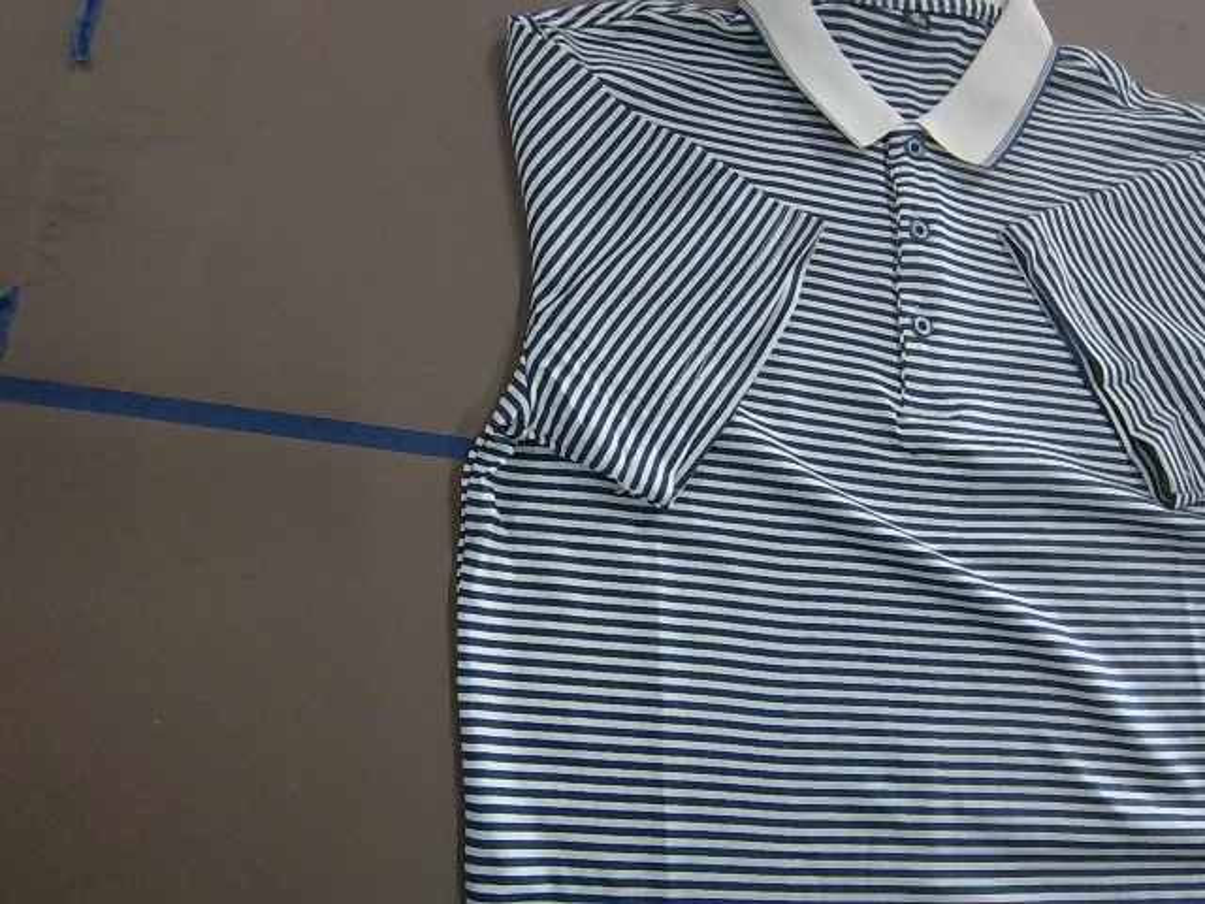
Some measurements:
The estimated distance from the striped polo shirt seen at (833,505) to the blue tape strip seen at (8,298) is 352mm.
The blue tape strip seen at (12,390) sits 339mm from the camera.
